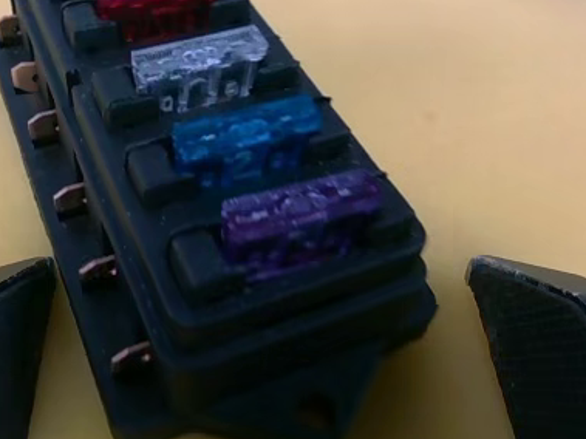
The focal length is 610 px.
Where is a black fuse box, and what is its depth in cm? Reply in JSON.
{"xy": [197, 347], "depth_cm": 7.4}
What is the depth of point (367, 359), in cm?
8.6
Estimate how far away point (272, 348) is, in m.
0.078
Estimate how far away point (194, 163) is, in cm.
8.2
